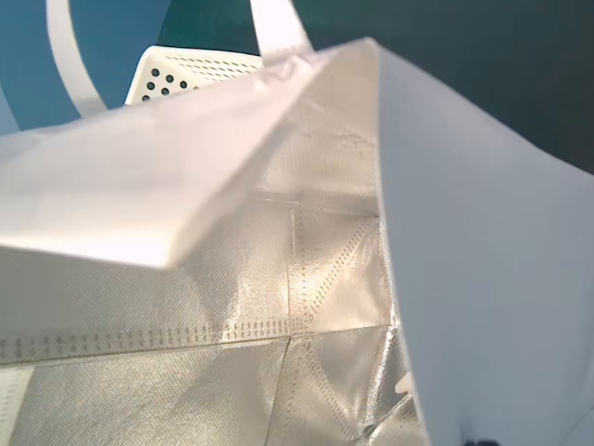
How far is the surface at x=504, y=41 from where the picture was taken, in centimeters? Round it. ~36 centimeters
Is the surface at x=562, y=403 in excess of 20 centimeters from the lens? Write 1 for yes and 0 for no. 0
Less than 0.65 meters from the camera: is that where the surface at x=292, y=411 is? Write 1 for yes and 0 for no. 1
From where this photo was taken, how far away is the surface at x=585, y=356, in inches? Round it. ~6 inches
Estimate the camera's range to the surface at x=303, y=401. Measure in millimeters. ~326 millimeters
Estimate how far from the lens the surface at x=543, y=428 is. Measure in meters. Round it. ~0.13 meters
